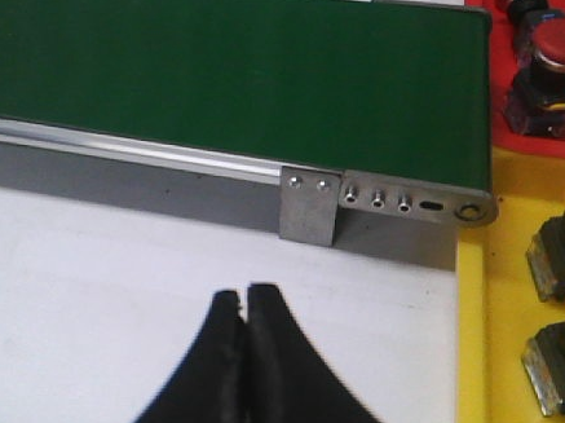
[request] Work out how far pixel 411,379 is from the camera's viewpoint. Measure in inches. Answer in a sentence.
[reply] In this image, the depth of pixel 411,379 is roughly 13.8 inches.
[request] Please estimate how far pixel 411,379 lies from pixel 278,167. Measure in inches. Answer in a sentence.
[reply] Pixel 278,167 lies at a distance from pixel 411,379 of about 5.2 inches.
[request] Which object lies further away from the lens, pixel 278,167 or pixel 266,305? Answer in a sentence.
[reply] Between pixel 278,167 and pixel 266,305, the greater distance from the camera belongs to pixel 278,167.
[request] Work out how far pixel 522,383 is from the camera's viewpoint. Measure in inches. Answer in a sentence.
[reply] Seen from the camera, pixel 522,383 lies at a depth of 13.8 inches.
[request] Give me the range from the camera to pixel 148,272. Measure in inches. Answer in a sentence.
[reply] The estimated depth of pixel 148,272 from the camera is 15.2 inches.
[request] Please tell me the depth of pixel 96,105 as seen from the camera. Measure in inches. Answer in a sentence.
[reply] From the viewpoint of this photo, pixel 96,105 is 14.5 inches away.
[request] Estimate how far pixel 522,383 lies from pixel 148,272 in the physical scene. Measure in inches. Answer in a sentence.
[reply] Pixel 148,272 and pixel 522,383 sit about 8.5 inches from each other.
